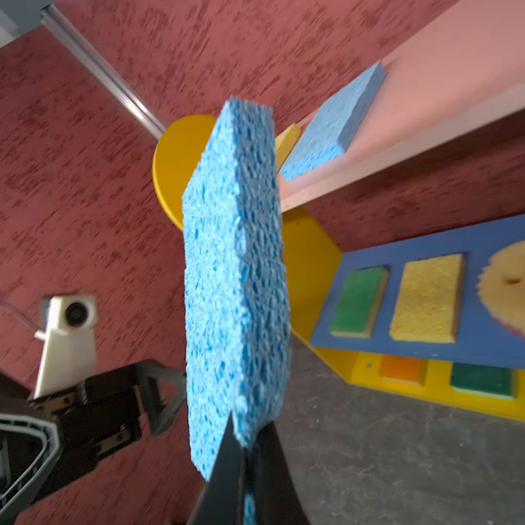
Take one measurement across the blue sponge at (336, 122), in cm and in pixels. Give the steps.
Physical size ~ 12.5 cm
Edge pixels: (304, 173), (374, 64)
Apparent size = sqrt((374 - 304)**2 + (173 - 64)**2) = 130 px
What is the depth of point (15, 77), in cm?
66.8
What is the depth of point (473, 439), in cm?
39.7
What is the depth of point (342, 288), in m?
0.558
